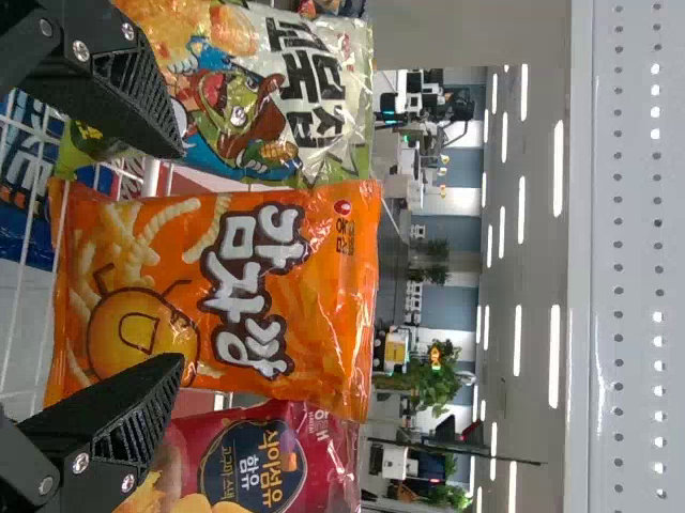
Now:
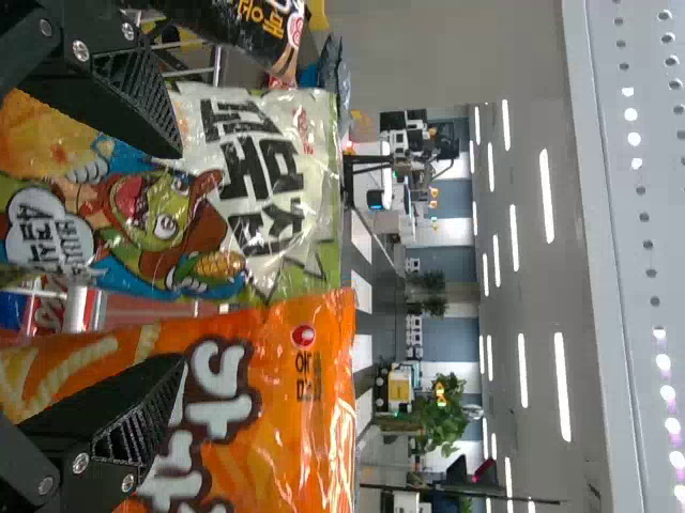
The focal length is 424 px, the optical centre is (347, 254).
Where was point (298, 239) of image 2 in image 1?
[338, 139]
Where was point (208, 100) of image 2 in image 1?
[271, 18]
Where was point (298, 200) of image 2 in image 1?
[340, 107]
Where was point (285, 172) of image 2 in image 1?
[331, 83]
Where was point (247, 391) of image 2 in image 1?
[301, 240]
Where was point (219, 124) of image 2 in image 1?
[281, 38]
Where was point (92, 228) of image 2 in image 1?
[186, 110]
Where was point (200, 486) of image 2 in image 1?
[263, 306]
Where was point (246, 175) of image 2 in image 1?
[302, 81]
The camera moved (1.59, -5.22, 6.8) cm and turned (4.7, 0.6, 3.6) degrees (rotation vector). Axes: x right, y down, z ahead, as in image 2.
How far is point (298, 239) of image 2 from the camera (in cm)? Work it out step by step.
In image 1: (338, 139)
Lens distortion: small
Corrected for the turn = (338, 139) rotated by (-4.7, -0.6, -3.6) degrees = (328, 176)
Shift in y = 176 - 239 = -63 px
Pixels from centre = 176 - 254 = -78 px
Depth = (focal length × move down - pixels from centre × move ahead) / shift = (424 × (-5.22) - (-78) × 6.8) / (-63) = (-2213.28 - (-530.4)) / (-63) = -1682.88 / (-63) = 26.7 cm
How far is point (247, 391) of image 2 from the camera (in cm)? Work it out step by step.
In image 1: (301, 240)
Lens distortion: small
Corrected for the turn = (301, 240) rotated by (-4.7, -0.6, -3.6) degrees = (297, 278)
Shift in y = 278 - 391 = -113 px
Pixels from centre = 278 - 254 = 24 px
Depth = (focal length × move down - pixels from centre × move ahead) / shift = (424 × (-5.22) - 24 × 6.8) / (-113) = (-2213.28 - 163.2) / (-113) = -2376.48 / (-113) = 21.0 cm
